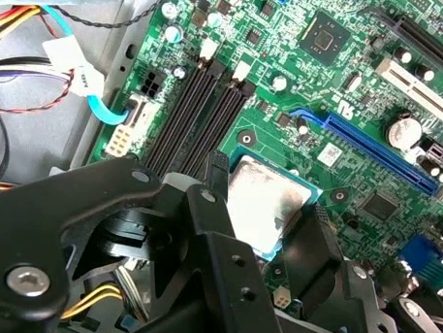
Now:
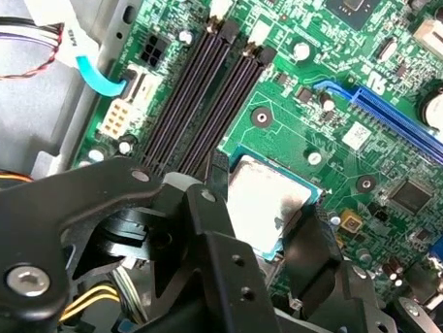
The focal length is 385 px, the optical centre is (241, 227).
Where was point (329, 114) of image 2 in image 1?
[304, 136]
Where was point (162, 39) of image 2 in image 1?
[159, 74]
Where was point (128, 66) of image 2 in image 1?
[130, 96]
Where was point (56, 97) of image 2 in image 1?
[67, 119]
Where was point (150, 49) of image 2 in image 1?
[149, 83]
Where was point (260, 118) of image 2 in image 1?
[245, 140]
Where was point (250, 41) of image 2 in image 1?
[234, 77]
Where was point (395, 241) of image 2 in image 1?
[367, 246]
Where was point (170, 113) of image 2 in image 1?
[167, 134]
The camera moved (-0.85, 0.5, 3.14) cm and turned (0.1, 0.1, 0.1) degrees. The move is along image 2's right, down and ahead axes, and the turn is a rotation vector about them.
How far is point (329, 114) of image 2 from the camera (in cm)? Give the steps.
Match in image 1: (304, 136)
Lens distortion: small
Without the rotation = (304, 136) rotated by (-0.1, -0.1, -0.1) degrees = (303, 137)
Shift in x = 303 - 329 = -26 px
Pixels from centre = 303 - 241 = 62 px
Depth = (focal length * move right - pixels from centre * move ahead) / shift = (385 * (-0.85) - 62 * 3.14) / (-26) = (-327.25 - 194.68) / (-26) = -521.93 / (-26) = 20.1 cm
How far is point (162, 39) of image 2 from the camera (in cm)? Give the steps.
Match in image 1: (159, 74)
Lens distortion: small
Without the rotation = (159, 74) rotated by (-0.1, -0.1, -0.1) degrees = (158, 75)
Shift in y = 75 - 39 = 36 px
Pixels from centre = 75 - 227 = -152 px
Depth = (focal length * move down - pixels from centre * move ahead) / shift = (385 * 0.5 - (-152) * 3.14) / 36 = (192.5 - (-477.28)) / 36 = 669.78 / 36 = 18.6 cm
